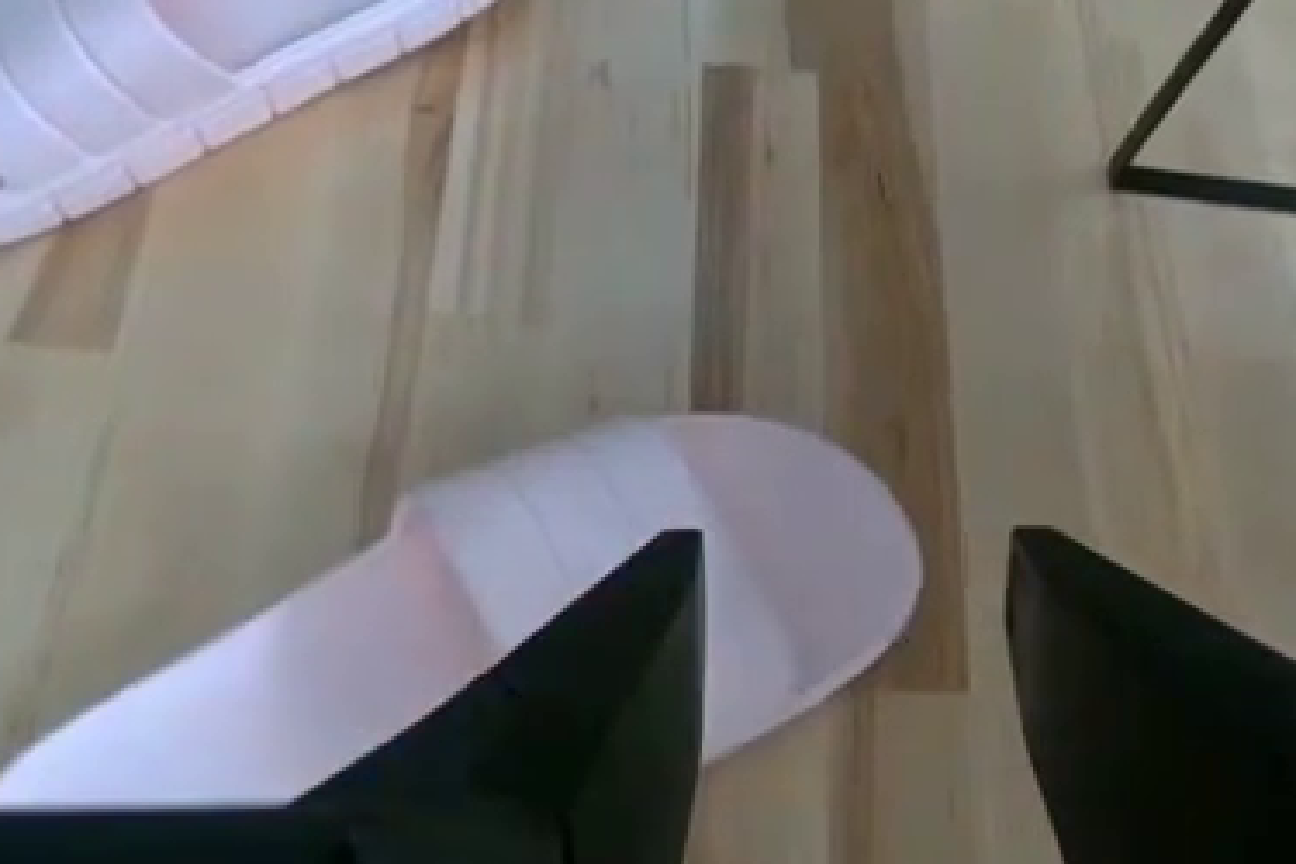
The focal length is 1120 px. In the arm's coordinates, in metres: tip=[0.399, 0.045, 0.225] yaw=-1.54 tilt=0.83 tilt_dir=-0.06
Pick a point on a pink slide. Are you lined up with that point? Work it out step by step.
Pink slide: at (108, 22)
Spot straight below the gripper: (720, 815)
Gap right in the picture: about -0.194 m
Gap up in the picture: about 0.214 m
Picture right, in the arm's axes = (cos(yaw), sin(yaw)) = (cos(-1.54), sin(-1.54)) = (0.031, -1.000)
Picture up, in the arm's axes = (-sin(yaw), cos(yaw)) = (1.000, 0.031)
Move = gap right * picture right + gap up * picture up = -0.194 * (0.031, -1.000) + 0.214 * (1.000, 0.031) = (0.208, 0.201) m
Target = tip + move = (0.399, 0.045) + (0.208, 0.201) = (0.607, 0.246) m
Length of the move = sqrt(0.208^2 + 0.201^2) = 0.289 m
Lined up (within 0.02 m)? 0.289 >= 0.02, so no
